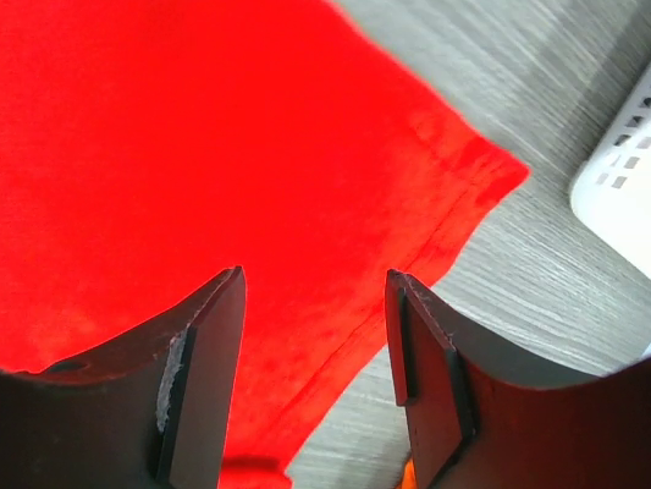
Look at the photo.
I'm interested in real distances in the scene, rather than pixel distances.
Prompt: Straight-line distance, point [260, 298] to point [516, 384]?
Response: ~15.8 centimeters

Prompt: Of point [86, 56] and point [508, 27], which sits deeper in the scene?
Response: That's point [508, 27].

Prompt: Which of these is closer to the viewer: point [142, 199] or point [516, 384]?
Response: That would be point [516, 384].

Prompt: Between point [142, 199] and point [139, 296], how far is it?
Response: I get 4.0 centimeters.

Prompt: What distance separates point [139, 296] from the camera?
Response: Point [139, 296] sits about 18.9 centimeters away.

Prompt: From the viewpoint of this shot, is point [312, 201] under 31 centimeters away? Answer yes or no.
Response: yes

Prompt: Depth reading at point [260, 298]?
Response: Approximately 21.1 centimeters.

